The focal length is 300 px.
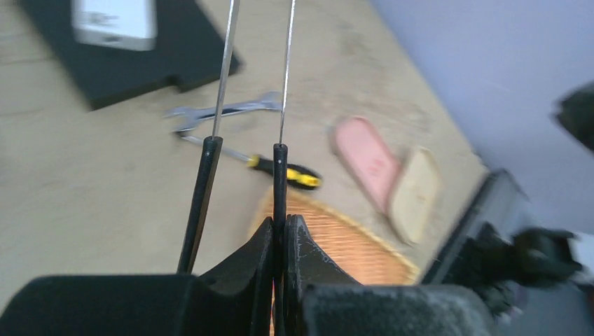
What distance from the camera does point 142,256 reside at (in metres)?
0.308

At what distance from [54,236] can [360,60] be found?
1.834ft

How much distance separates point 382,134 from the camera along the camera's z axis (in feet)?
1.843

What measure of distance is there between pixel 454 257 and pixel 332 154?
29.0 centimetres

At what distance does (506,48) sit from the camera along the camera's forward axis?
2.030 ft

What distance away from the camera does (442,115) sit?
0.691m

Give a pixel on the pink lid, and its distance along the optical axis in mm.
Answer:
(364,150), 514 mm

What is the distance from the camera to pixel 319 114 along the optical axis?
49.9 cm

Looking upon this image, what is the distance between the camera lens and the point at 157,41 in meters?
0.370

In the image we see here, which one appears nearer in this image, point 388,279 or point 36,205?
point 36,205

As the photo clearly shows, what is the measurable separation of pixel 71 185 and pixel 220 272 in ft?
0.988

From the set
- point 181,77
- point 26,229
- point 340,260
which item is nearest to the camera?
point 26,229

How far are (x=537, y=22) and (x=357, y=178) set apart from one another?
47.3 centimetres

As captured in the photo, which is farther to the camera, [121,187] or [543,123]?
[543,123]

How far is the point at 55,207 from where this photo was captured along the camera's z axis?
286 millimetres

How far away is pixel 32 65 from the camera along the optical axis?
316mm

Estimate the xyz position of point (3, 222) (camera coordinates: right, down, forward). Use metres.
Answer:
(-0.265, 0.046, 0.264)

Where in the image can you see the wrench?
(224, 110)

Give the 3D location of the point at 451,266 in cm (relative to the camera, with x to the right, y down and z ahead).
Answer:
(26.0, 16.7, 51.9)
